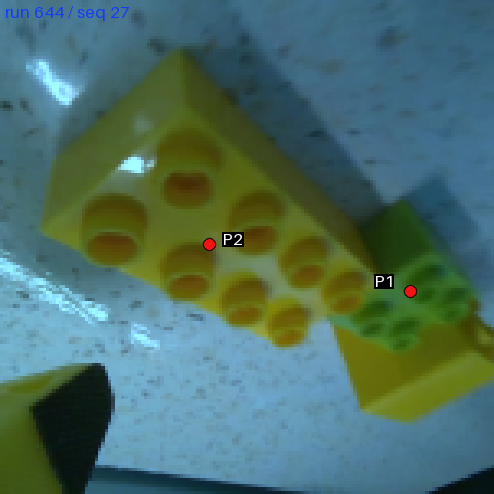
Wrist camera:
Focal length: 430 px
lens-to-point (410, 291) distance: 10.2 cm.
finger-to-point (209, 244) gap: 4.1 cm.
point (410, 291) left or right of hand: Right.
